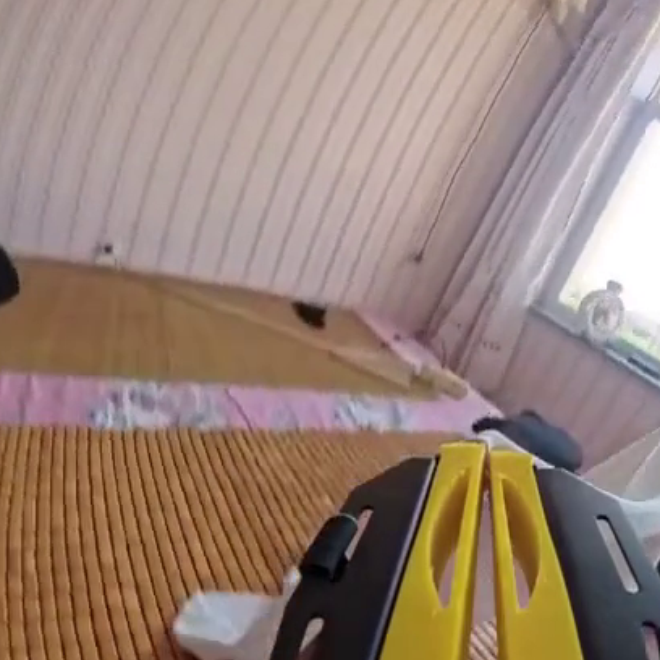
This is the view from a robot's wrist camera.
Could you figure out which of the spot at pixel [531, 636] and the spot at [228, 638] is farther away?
The spot at [228, 638], I'd say.
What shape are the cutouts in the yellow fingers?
long, curved half-ovals
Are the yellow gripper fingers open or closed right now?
closed, or nearly so
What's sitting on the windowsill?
A pale, rounded ornament-like object is on the windowsill.
